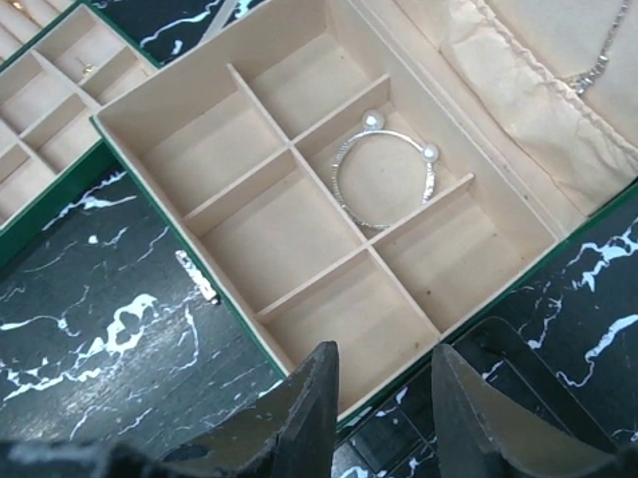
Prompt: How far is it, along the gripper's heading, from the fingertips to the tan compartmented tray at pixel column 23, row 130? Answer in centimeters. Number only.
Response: 22.7

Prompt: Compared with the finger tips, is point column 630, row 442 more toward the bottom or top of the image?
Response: bottom

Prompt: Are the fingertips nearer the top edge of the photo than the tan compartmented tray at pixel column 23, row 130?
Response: no

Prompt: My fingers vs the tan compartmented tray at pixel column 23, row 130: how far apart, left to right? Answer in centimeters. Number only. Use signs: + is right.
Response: -24.6

